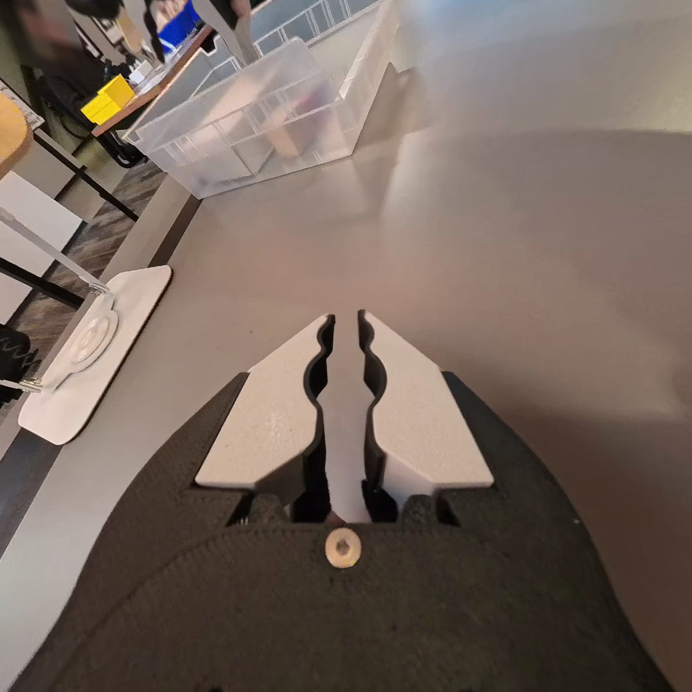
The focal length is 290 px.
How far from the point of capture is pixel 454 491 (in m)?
0.06

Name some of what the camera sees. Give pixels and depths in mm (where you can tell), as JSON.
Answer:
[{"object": "clear stand", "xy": [93, 348]}, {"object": "bin", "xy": [262, 112], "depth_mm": 286}, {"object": "grey table", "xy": [449, 262], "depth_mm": 195}]

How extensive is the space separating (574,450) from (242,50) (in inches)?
18.27

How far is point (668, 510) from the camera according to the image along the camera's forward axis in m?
0.10

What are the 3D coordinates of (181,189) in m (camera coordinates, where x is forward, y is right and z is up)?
(0.502, -0.284, 0.271)

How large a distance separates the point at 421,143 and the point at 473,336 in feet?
0.68

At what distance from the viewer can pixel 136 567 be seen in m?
0.05

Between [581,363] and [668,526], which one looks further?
[581,363]

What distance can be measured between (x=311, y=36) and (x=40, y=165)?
5498 mm

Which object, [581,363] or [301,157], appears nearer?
[581,363]

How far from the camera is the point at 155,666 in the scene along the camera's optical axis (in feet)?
0.12

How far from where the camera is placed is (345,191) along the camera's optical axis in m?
0.28

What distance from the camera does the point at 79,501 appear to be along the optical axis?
24.3cm

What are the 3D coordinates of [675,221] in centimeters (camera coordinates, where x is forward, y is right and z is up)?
(14.7, 16.6, 6.3)

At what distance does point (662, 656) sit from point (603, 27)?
1.300 feet

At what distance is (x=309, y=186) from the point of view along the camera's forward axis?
0.32 metres

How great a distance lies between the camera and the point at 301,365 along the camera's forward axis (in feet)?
0.32

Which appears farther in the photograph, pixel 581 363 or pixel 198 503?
pixel 581 363
